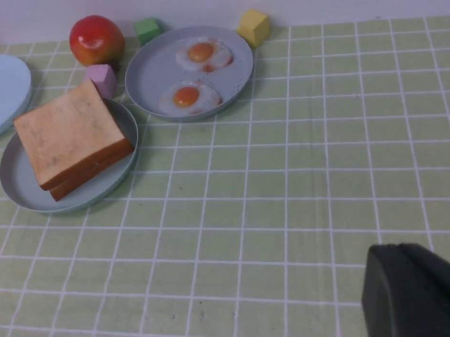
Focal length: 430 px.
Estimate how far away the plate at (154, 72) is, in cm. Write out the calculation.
Actual size ≈ 18.8 cm
Edge pixels: (126, 90), (253, 57)
Size in pixels = √((253 - 126)² + (90 - 57)²) = 131 px
Distance = focal length · actual size / size in pixels = 430 · 18.8 / 131 = 61.7 cm
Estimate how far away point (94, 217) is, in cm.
52.8
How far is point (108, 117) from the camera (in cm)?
55.0
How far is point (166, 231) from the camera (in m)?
0.499
